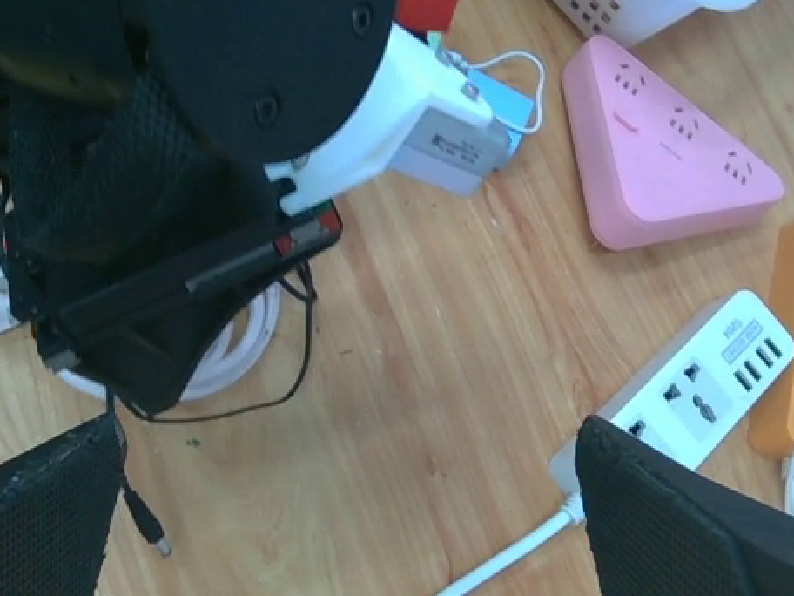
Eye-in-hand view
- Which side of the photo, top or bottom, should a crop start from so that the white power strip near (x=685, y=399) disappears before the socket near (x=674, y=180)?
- Bottom.
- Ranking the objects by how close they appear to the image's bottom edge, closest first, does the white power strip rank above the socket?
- Yes.
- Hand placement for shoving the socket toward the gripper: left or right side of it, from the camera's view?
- Right.
